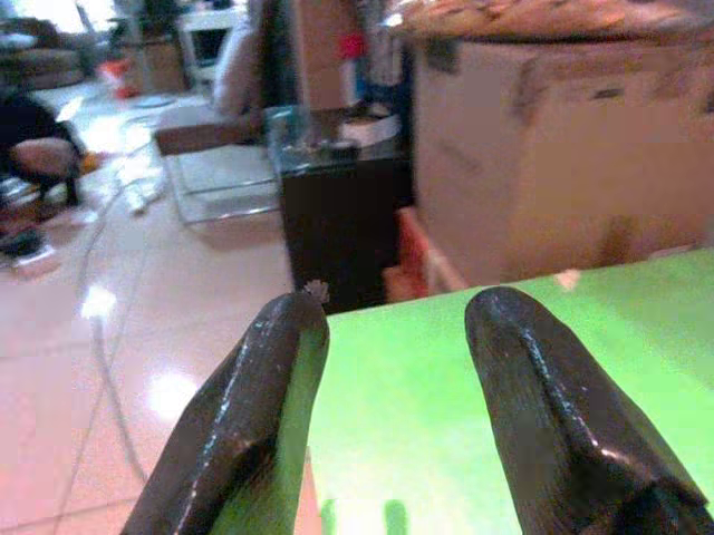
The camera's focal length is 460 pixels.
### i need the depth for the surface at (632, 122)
In camera coordinates, the surface at (632, 122) has a depth of 52.8cm.

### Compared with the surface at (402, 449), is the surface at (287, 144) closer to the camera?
no

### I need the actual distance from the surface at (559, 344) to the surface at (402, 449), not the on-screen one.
The distance separating the surface at (559, 344) and the surface at (402, 449) is roughly 32.8cm.

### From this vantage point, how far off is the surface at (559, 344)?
The distance from the camera to the surface at (559, 344) comes out to 7.4cm.

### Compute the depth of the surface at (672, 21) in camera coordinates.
The z-distance from the camera to the surface at (672, 21) is 51.5cm.

